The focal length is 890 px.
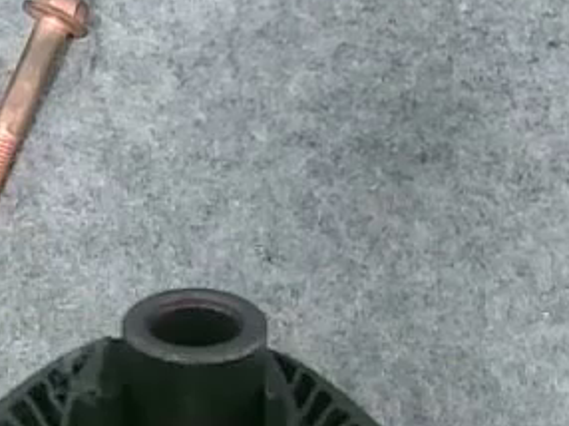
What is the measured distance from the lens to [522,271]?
0.28m

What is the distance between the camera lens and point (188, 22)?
283 millimetres

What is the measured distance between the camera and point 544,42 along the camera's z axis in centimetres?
29.1

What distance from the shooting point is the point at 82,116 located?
10.86 inches

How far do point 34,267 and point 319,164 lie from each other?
3.65 inches

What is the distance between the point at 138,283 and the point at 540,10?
0.15 meters

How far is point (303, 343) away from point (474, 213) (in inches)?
2.62

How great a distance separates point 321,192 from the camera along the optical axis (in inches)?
10.95

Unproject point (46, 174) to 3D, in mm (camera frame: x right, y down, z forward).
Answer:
(-73, -12, 272)

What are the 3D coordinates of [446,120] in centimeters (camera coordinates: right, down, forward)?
(5.1, -2.9, 28.5)

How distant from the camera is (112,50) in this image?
0.918 feet

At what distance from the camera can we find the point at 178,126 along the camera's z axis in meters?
0.28

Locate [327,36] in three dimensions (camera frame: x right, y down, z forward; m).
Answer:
(0.013, -0.056, 0.286)

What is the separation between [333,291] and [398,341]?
25mm

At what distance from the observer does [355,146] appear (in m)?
0.28

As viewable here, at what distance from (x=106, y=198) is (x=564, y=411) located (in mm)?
152

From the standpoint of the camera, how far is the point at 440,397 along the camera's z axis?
27.1 centimetres
